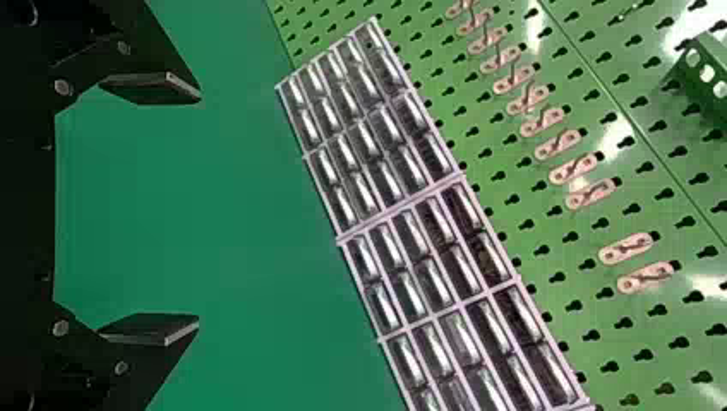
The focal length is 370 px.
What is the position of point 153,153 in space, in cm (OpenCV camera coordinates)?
(-21.6, -5.7, 37.6)

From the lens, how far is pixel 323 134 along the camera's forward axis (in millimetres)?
642

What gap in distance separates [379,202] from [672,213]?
1.495ft

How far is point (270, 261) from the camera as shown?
0.450 m

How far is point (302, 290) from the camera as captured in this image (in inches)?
18.69

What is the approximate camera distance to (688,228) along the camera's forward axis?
0.558m

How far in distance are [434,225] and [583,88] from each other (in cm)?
37.9

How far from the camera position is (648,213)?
0.580 m

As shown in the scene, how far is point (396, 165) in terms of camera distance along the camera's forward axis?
58.2 centimetres

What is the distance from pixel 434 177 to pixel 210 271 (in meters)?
0.342

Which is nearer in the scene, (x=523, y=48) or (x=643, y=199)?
(x=643, y=199)

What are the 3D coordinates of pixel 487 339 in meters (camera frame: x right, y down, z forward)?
(0.165, 0.177, 0.497)

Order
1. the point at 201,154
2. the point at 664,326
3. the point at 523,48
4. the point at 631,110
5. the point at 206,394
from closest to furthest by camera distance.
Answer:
the point at 206,394 → the point at 201,154 → the point at 664,326 → the point at 631,110 → the point at 523,48

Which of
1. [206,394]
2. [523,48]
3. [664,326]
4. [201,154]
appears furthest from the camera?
[523,48]

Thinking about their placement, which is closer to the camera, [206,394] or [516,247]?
[206,394]

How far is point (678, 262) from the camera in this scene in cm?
55.7

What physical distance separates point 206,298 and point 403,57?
0.594 m

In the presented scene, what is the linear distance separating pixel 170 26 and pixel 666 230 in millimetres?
800

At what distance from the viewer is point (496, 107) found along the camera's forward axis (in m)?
0.698

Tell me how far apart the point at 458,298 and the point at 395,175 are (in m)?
0.207

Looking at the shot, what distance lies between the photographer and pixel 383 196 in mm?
586

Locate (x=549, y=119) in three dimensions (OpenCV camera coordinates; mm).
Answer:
(328, -160, 655)
